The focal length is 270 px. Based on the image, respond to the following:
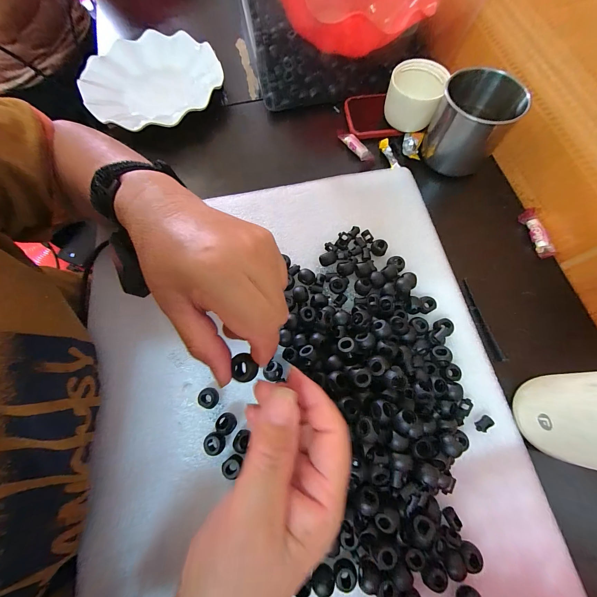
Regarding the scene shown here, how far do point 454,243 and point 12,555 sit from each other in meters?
0.673

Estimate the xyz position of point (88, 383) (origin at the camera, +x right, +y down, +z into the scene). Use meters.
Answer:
(-0.177, 0.072, 0.229)

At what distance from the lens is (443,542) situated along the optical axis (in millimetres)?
205

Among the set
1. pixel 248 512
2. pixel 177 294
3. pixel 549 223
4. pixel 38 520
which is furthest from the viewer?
pixel 549 223

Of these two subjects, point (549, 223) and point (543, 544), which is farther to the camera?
point (549, 223)

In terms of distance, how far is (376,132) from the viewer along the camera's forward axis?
1.165 ft

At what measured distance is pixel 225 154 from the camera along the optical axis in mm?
358

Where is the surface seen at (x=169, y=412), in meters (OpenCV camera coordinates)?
(-0.116, 0.102, 0.243)

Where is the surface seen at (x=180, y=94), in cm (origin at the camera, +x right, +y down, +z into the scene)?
(-16.3, -28.1, 37.3)

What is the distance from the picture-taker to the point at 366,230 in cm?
29.4

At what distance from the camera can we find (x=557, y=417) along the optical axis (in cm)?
20.4

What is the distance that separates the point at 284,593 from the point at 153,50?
591 millimetres

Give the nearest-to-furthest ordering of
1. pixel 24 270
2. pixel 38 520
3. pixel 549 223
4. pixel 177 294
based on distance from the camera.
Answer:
pixel 177 294 → pixel 38 520 → pixel 24 270 → pixel 549 223

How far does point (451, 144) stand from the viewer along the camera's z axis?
1.028 feet

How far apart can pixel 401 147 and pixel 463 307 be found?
0.224m

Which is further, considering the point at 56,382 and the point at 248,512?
the point at 56,382

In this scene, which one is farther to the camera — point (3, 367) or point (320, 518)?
point (3, 367)

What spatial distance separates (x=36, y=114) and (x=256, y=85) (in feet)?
0.903

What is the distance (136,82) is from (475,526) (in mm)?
628

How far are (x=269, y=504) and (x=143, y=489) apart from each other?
172mm

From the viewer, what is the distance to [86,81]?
358 millimetres

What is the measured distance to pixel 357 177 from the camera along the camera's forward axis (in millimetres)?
326

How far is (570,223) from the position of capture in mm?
286
